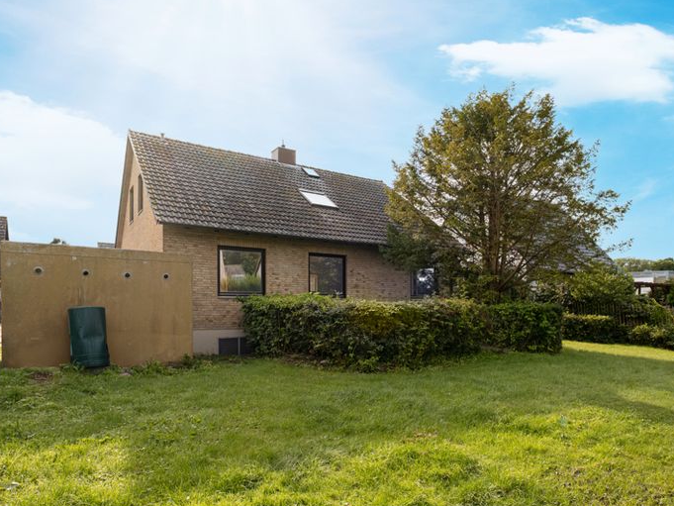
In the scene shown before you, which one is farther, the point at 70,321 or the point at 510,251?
the point at 510,251

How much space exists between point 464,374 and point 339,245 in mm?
7454

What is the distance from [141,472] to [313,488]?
5.22 feet

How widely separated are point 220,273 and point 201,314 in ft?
3.98

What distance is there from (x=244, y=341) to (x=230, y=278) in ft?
5.83

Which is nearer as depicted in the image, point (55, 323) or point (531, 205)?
point (55, 323)

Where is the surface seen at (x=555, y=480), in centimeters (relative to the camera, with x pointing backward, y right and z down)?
(-402, 186, 193)

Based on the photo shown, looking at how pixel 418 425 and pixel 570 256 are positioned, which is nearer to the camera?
pixel 418 425

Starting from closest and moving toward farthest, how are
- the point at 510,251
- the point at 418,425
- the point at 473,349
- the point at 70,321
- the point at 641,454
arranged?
the point at 641,454
the point at 418,425
the point at 70,321
the point at 473,349
the point at 510,251

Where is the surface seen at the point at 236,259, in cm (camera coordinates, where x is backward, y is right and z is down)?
(-1404, -284, 20)

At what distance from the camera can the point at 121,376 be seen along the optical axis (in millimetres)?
9234

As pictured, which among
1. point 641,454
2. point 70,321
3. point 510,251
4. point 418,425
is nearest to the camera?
point 641,454

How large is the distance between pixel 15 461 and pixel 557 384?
7462 mm

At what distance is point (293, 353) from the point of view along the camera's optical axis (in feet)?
37.9

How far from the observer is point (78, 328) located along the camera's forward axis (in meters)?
9.63

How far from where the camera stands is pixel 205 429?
5648mm

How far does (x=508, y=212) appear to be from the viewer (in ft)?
44.2

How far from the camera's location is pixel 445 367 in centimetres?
1002

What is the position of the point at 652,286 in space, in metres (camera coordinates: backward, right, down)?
(-21.32, 14.47, 1.55)

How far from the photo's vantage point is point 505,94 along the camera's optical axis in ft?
44.8

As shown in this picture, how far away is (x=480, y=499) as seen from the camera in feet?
12.3

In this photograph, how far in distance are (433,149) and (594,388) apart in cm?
863

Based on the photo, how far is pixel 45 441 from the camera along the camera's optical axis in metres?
5.34
